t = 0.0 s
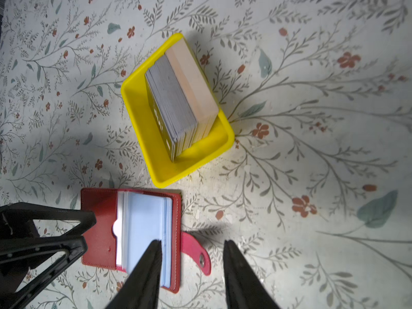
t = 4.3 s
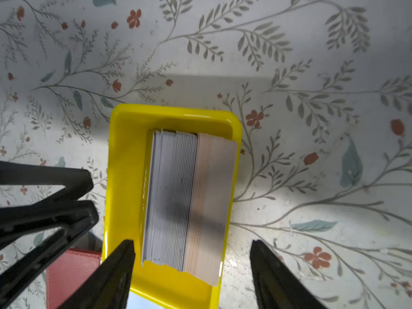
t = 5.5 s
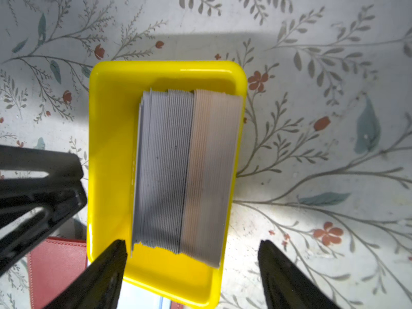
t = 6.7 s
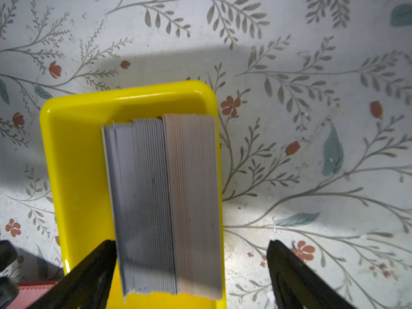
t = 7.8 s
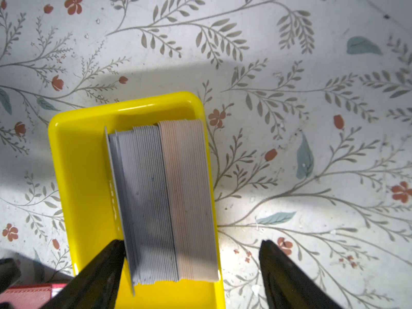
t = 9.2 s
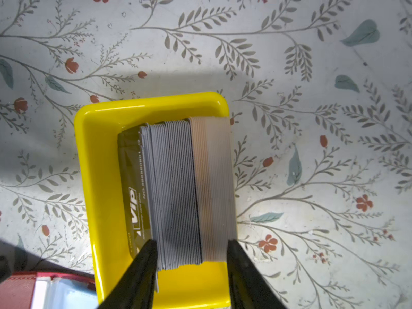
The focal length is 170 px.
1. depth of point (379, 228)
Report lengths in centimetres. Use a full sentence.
The distance between the lens and point (379, 228) is 16.6 cm.
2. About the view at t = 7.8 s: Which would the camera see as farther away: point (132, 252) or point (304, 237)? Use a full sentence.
Of point (132, 252) and point (304, 237), the one with the larger depth is point (304, 237).
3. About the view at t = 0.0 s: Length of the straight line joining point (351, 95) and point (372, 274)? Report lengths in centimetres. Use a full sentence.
As the crow flies, point (351, 95) to point (372, 274) is 13.4 cm.
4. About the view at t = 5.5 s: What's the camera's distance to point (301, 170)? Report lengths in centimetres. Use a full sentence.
The distance between the lens and point (301, 170) is 12.0 cm.
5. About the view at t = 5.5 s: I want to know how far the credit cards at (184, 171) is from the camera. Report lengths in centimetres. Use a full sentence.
Along the camera's viewing axis, the credit cards at (184, 171) are 8.9 cm out.
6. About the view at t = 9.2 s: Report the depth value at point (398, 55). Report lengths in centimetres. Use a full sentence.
From where the picture was taken, point (398, 55) is about 15.5 cm away.
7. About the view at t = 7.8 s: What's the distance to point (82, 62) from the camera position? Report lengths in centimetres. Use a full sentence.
The camera sees point (82, 62) at a depth of 13.2 cm.
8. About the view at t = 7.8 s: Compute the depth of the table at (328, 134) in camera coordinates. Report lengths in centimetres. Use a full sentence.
Seen from the camera, the table at (328, 134) lies at a depth of 12.9 cm.
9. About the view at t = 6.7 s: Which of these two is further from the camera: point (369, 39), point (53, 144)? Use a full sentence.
In terms of distance to the camera, between point (369, 39) and point (53, 144) the larger belongs to point (369, 39).
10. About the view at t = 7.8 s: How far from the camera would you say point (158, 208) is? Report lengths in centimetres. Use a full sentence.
Point (158, 208) has a depth from the camera of 9.3 cm.
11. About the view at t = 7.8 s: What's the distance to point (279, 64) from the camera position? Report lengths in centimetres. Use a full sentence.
The photo places point (279, 64) at a depth of 12.6 cm.
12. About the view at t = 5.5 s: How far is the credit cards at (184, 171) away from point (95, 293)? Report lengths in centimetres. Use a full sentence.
A straight line from the credit cards at (184, 171) to point (95, 293) would be 5.8 cm long.
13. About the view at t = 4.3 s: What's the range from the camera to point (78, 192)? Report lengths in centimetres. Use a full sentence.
In camera coordinates, point (78, 192) has a depth of 10.4 cm.
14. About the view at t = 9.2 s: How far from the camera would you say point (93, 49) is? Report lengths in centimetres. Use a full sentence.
Point (93, 49) has a depth from the camera of 13.4 cm.
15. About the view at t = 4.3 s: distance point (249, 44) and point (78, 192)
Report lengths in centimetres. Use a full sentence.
The vector from point (249, 44) to point (78, 192) has a length of 15.5 cm.
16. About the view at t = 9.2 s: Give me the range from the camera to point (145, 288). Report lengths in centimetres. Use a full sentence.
The distance from the camera to point (145, 288) is 7.3 cm.
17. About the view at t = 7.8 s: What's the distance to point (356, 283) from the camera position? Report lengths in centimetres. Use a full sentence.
The estimated depth of point (356, 283) from the camera is 14.0 cm.
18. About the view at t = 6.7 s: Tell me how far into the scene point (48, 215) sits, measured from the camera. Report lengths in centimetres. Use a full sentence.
The range from the camera to point (48, 215) is 14.2 cm.
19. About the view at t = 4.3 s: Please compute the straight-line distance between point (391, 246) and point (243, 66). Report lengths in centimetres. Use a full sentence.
Taking depth into account, point (391, 246) and point (243, 66) are 15.0 cm apart.
